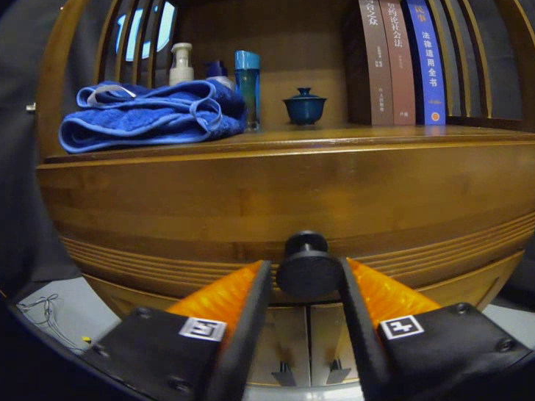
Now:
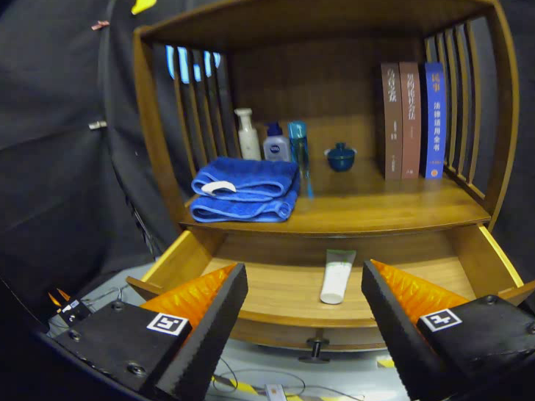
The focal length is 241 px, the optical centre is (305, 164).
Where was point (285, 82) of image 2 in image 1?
[239, 33]
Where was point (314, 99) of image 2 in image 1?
[270, 50]
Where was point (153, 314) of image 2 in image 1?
on the gripper
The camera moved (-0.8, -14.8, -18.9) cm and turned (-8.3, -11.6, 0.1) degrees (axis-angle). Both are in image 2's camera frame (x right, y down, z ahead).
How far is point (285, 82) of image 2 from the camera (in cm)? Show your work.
In image 1: (239, 33)
Lens distortion: too large to triangulate
Depth ≈ 59.8 cm
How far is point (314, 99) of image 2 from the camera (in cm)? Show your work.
In image 1: (270, 50)
Lens distortion: too large to triangulate
Depth ≈ 60.5 cm
